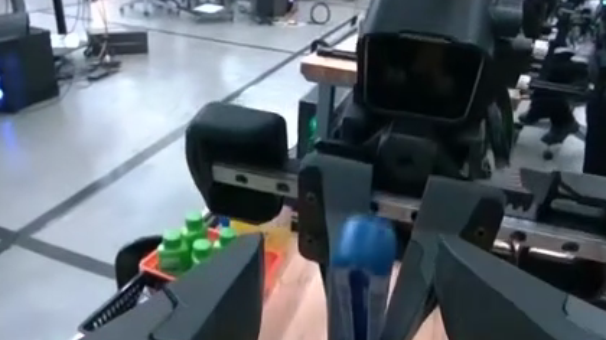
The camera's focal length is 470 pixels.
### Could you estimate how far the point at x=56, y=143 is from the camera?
That's 9.6 feet.

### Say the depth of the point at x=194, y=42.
Looks like 16.5 feet.

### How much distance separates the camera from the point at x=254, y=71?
Around 15.0 feet.

